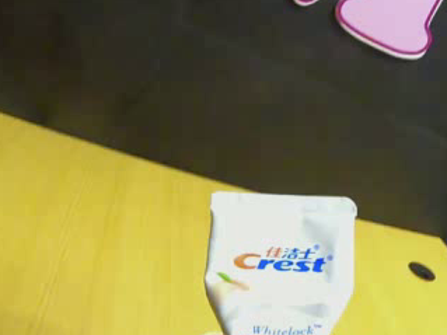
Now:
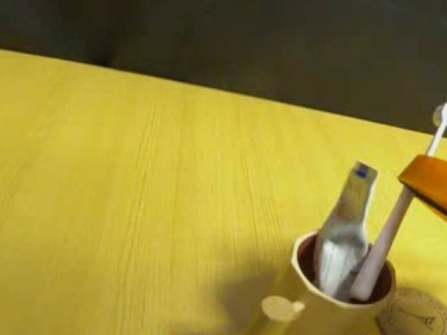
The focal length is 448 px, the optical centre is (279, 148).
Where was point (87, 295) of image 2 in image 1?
out of view
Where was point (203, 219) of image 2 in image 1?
[112, 303]
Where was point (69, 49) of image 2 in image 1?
[11, 104]
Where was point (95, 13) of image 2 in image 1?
[39, 72]
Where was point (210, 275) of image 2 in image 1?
out of view
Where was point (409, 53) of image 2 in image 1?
[351, 140]
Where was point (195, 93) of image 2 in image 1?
[129, 163]
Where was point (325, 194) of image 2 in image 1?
hidden
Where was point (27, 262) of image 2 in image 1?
out of view
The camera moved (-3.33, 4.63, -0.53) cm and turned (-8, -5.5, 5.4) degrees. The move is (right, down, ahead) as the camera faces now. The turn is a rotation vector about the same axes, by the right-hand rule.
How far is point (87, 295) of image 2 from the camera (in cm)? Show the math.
Same point in image 1: out of view, so can't triangulate
Estimated depth ≈ 30.0 cm
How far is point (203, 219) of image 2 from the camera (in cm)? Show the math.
Same point in image 1: (112, 303)
Lens distortion: too large to triangulate
Estimated depth ≈ 41.9 cm
